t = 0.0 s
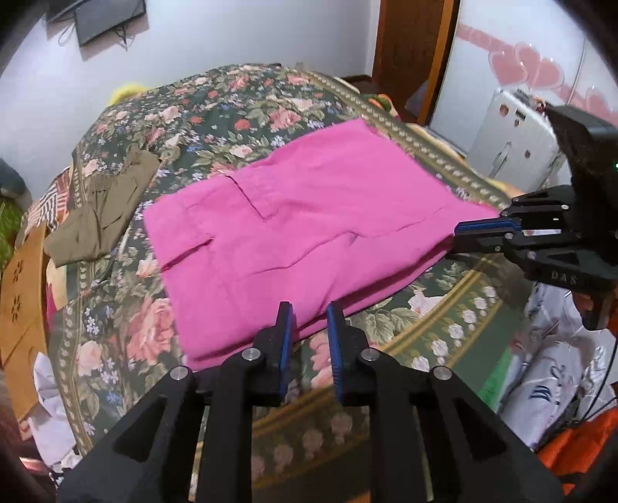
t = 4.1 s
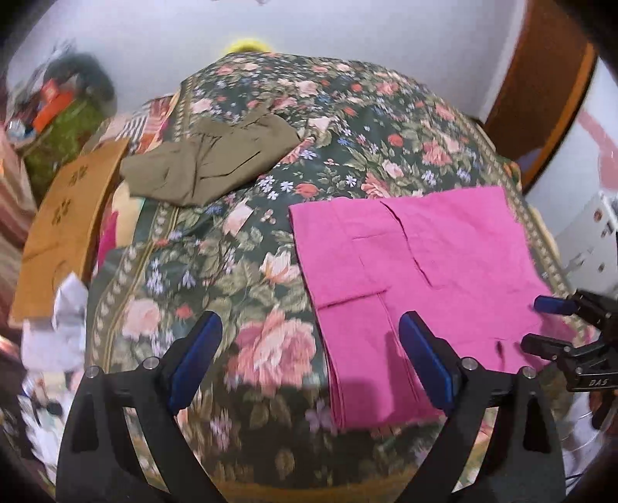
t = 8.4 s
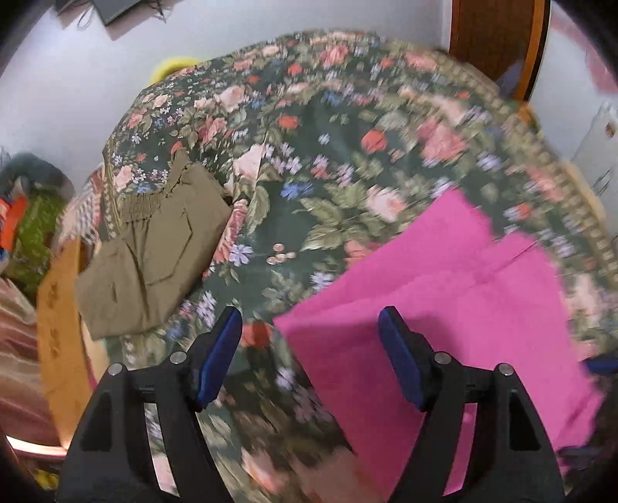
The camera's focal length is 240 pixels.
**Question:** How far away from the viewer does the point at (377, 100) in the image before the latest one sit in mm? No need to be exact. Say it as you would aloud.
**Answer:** four hundred fifty millimetres

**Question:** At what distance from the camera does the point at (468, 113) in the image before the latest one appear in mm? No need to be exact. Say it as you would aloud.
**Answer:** one thousand six hundred thirty-two millimetres

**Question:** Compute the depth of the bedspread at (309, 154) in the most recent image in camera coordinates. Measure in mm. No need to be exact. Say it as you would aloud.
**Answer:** two hundred three millimetres

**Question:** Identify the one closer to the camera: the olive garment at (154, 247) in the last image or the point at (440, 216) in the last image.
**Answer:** the point at (440, 216) in the last image

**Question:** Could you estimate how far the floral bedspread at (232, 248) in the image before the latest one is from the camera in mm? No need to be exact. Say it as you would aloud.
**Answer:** two hundred eleven millimetres

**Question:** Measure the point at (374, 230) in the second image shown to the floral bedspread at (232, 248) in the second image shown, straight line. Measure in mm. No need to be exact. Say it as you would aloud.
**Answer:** one hundred twenty-eight millimetres

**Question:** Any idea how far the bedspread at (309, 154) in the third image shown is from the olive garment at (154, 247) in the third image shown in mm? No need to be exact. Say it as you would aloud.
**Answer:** two hundred forty-three millimetres

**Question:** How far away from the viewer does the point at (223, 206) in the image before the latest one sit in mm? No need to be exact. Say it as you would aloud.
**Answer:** three hundred thirty-seven millimetres

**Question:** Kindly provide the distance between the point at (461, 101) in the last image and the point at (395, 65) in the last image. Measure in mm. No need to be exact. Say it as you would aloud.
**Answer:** one hundred nine millimetres

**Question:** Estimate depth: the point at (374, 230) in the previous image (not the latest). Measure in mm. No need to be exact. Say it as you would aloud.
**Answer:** one hundred ninety-eight millimetres

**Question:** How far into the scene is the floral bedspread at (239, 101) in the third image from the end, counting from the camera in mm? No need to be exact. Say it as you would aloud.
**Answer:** four hundred five millimetres

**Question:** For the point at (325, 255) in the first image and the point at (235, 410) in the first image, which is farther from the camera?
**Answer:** the point at (325, 255) in the first image

